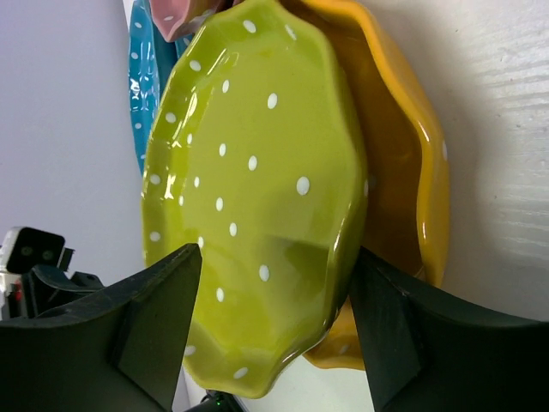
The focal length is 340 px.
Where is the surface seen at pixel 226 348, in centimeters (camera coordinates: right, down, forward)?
(-2.4, 7.6, 17.8)

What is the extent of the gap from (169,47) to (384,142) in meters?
0.237

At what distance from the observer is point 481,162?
11.3 cm

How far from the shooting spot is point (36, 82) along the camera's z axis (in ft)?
1.776

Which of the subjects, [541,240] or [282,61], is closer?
[541,240]

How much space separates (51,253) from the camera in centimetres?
31.2

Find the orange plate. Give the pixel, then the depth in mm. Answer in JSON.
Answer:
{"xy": [403, 172], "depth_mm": 117}

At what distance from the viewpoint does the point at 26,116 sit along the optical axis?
0.540 meters

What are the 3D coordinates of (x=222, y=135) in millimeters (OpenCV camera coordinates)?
(-28, -39, 191)

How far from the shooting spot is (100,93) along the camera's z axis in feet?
1.934

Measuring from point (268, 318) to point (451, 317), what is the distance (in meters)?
0.106

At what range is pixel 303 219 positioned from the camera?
5.70 inches

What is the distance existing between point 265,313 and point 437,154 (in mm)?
107

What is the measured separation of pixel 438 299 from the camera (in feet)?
0.271

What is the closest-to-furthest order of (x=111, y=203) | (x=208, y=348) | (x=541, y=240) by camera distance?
(x=541, y=240), (x=208, y=348), (x=111, y=203)

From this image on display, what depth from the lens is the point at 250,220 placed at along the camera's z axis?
0.174m

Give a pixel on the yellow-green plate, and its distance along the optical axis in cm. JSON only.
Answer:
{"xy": [249, 172], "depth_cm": 17.4}

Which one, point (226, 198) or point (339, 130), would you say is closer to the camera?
point (339, 130)

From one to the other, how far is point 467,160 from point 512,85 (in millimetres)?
26
